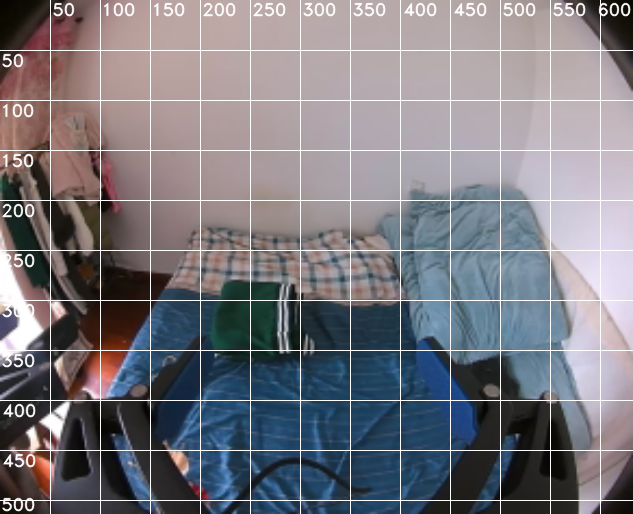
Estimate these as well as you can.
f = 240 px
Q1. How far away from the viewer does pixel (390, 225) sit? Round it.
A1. 1.18 metres

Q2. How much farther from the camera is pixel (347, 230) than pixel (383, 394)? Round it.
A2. 0.66 metres

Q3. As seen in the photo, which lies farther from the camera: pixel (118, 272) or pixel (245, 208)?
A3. Pixel (118, 272)

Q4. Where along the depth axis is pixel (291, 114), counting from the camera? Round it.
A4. 0.96 metres

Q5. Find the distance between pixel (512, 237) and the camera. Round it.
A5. 0.86 metres

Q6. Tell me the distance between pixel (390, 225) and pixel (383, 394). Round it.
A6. 0.81 metres

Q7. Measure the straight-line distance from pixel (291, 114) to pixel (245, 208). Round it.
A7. 0.56 metres

